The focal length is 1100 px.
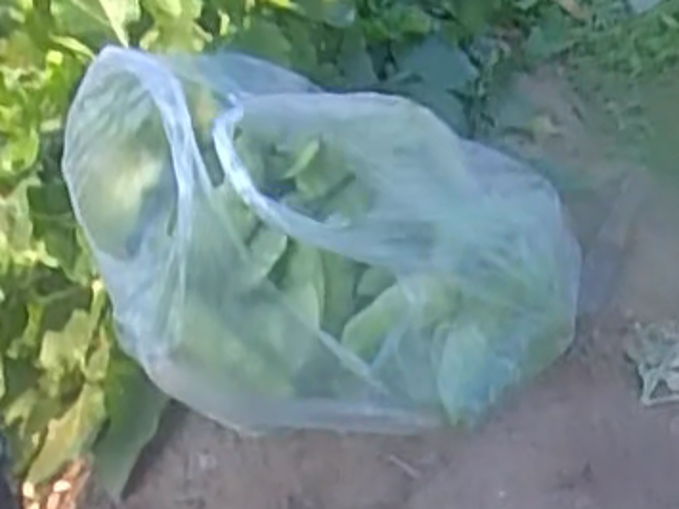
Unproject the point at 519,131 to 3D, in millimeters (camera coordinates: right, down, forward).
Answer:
(175, -121, 1064)

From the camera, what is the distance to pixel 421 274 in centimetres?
68.8

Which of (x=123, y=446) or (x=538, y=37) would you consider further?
(x=538, y=37)

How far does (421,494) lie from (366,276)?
0.512 ft

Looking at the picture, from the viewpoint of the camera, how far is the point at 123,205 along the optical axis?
0.783 m

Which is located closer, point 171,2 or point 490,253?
point 490,253

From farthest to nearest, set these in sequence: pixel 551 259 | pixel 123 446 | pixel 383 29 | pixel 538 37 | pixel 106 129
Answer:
pixel 538 37 → pixel 383 29 → pixel 123 446 → pixel 551 259 → pixel 106 129

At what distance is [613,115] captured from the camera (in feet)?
3.746

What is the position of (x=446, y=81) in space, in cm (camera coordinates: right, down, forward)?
(9.7, -15.8, 99.7)

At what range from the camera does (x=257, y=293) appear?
0.695 metres

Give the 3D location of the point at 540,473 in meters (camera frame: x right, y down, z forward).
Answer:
(0.127, 0.139, 0.689)

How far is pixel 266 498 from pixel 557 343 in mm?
223

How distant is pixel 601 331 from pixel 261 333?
258 millimetres

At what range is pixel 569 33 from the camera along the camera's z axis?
1333 millimetres

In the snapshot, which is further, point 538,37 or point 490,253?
point 538,37

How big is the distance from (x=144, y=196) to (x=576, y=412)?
332 millimetres

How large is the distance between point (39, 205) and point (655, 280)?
0.476m

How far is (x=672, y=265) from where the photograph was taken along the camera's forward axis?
34.05 inches

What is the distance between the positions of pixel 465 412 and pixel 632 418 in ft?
0.377

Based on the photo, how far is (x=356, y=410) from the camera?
71.3 centimetres

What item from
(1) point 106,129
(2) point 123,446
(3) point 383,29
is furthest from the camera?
(3) point 383,29

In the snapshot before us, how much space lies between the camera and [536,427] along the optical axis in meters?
0.717

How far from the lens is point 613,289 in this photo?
2.707ft
